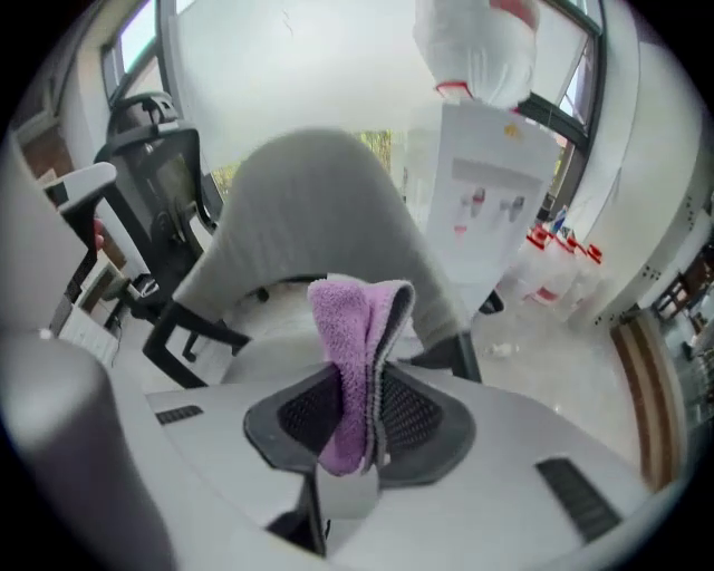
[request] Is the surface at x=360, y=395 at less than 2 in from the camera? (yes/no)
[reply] no
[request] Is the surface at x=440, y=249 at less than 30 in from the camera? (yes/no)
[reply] yes
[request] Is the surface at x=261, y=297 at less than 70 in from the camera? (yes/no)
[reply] yes
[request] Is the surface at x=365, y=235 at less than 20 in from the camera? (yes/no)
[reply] yes
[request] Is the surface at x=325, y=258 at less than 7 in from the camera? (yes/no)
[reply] no
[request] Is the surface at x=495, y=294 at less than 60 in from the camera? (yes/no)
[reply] yes
